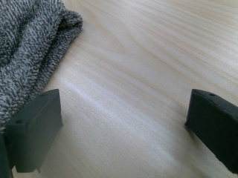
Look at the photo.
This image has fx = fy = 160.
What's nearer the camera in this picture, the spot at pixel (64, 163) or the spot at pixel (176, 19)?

the spot at pixel (64, 163)

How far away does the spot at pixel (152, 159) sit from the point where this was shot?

9.5cm

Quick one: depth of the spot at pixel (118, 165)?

9.3cm

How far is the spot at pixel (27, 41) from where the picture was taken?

11.1cm

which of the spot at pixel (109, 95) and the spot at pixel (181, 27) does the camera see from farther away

the spot at pixel (181, 27)

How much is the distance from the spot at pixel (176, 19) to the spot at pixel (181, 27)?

1.0cm

